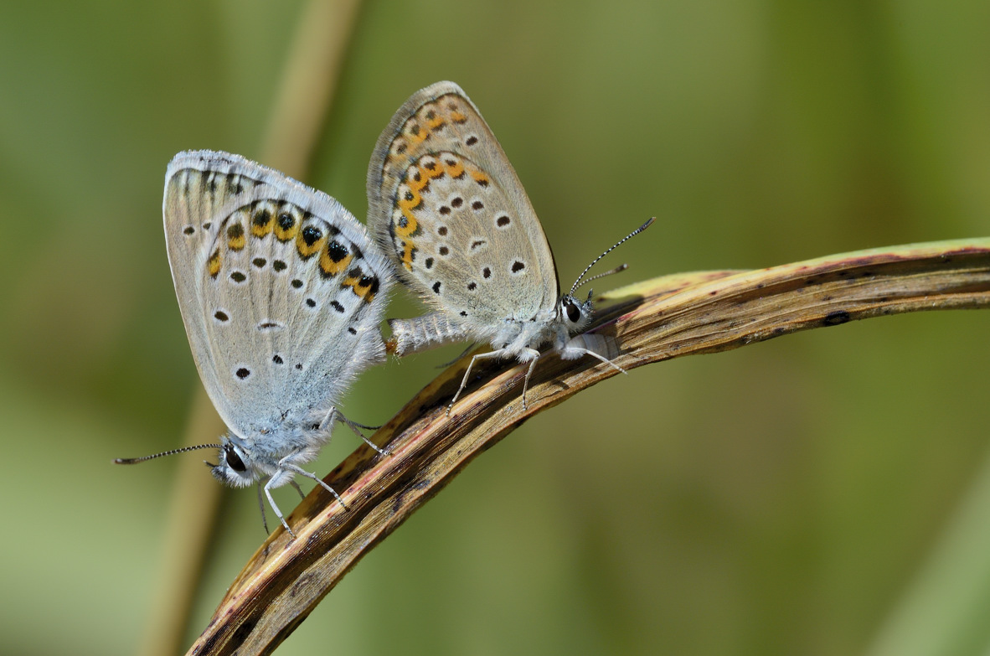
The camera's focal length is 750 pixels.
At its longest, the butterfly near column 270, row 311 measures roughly 18 millimetres.
